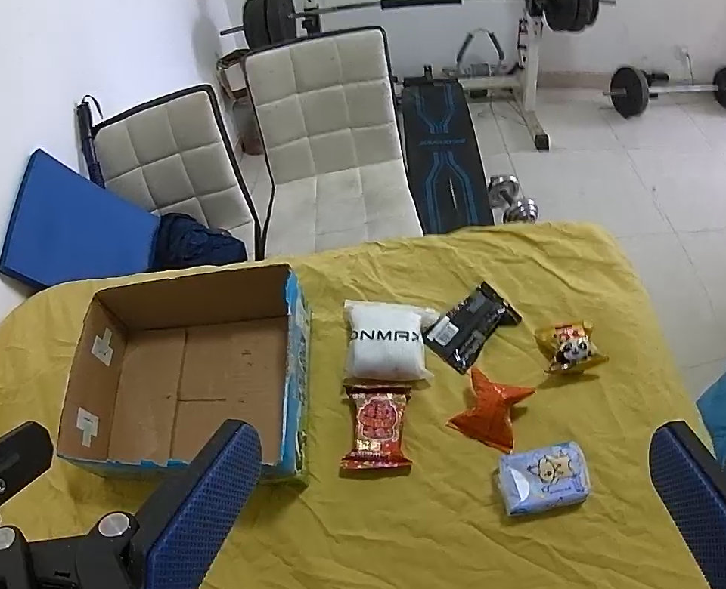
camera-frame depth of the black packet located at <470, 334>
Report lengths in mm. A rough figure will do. about 613 millimetres
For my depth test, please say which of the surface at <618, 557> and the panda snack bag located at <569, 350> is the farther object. the panda snack bag located at <569, 350>
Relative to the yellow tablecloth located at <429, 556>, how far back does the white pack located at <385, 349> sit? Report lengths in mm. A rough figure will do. about 123 millimetres
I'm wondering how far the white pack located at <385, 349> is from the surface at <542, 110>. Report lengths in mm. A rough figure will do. about 2085 millimetres
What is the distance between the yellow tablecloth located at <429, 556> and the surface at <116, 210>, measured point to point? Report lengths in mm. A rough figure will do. about 1065 millimetres
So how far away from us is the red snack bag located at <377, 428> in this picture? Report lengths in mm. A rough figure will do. about 547 millimetres
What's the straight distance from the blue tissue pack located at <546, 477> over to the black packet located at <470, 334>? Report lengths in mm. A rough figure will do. about 223 millimetres
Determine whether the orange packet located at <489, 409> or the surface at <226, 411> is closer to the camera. the orange packet located at <489, 409>
